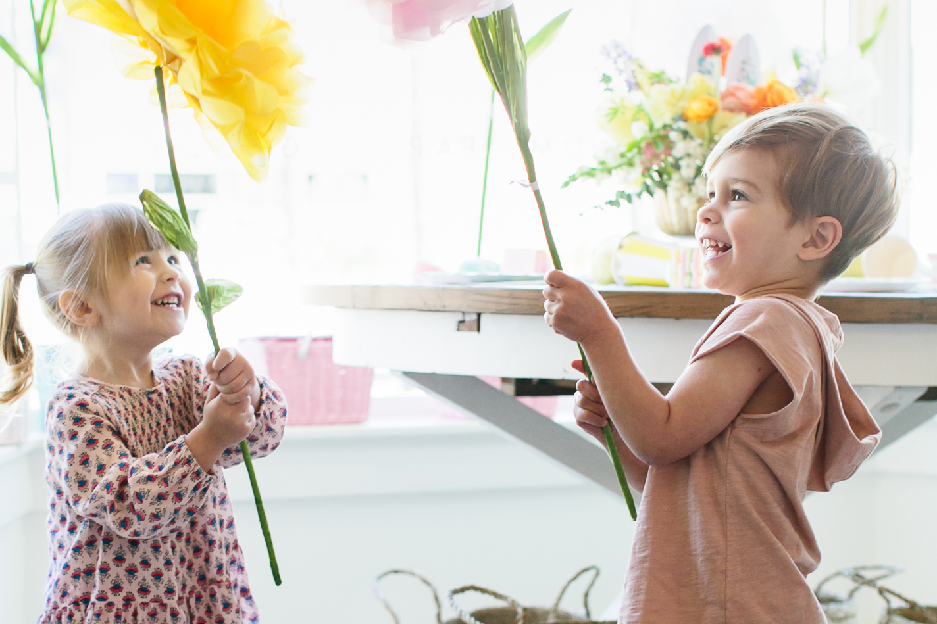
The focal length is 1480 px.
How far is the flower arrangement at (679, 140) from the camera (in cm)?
209.0
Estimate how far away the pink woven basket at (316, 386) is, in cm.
285.5
